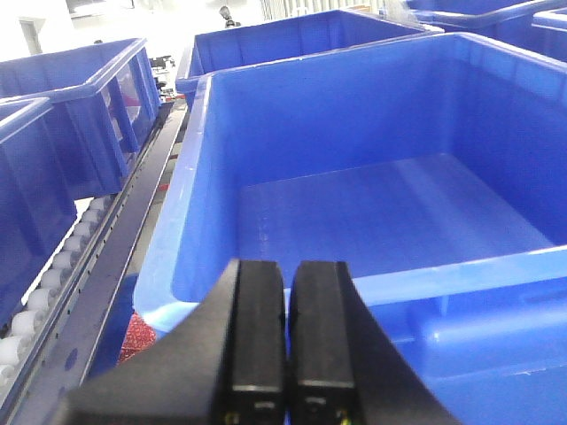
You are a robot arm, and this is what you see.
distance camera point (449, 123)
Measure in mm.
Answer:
About 569 mm.
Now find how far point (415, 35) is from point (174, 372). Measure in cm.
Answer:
57.4 cm
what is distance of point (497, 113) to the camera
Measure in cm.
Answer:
Approximately 46.6 cm.
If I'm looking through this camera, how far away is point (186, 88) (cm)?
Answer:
Looks like 53.9 cm.
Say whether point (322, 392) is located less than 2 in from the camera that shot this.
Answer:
No.
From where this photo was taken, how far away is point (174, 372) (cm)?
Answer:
Its depth is about 7.6 cm.
